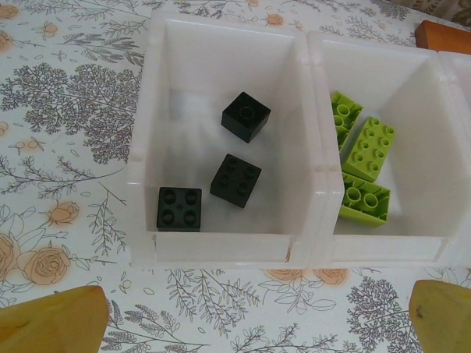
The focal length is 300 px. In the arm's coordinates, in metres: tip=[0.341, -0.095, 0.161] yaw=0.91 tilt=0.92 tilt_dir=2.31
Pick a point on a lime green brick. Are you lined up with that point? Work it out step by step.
Lime green brick: pixel (347, 111)
Where the gripper would land if lowered straight down: (214, 318)
Offset right in the image ≈ 0.117 m
Offset up in the image ≈ 0.183 m
Image right, in the arm's axes = (cos(yaw), sin(yaw)) = (cos(0.91), sin(0.91)) = (0.614, 0.790)
Image up, in the arm's axes = (-sin(yaw), cos(yaw)) = (-0.790, 0.614)
Move = offset right * image right + offset up * image up = 0.117 * (0.614, 0.790) + 0.183 * (-0.790, 0.614) = (-0.073, 0.205) m
New position = tip + move = (0.341, -0.095) + (-0.073, 0.205) = (0.268, 0.110) m
Distance to move = sqrt((-0.073)^2 + 0.205^2) = 0.218 m
Lined up (within 0.02 m)? 0.218 >= 0.02, so no
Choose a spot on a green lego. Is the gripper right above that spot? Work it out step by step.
Green lego: pixel (368, 155)
Where the gripper would land if lowered straight down: (214, 318)
Offset right in the image ≈ 0.132 m
Offset up in the image ≈ 0.135 m
Image right, in the arm's axes = (cos(yaw), sin(yaw)) = (cos(0.91), sin(0.91)) = (0.614, 0.790)
Image up, in the arm's axes = (-sin(yaw), cos(yaw)) = (-0.790, 0.614)
Move = offset right * image right + offset up * image up = 0.132 * (0.614, 0.790) + 0.135 * (-0.790, 0.614) = (-0.026, 0.187) m
New position = tip + move = (0.341, -0.095) + (-0.026, 0.187) = (0.315, 0.092) m
Distance to move = sqrt((-0.026)^2 + 0.187^2) = 0.189 m
Lined up (within 0.02 m)? 0.189 >= 0.02, so no
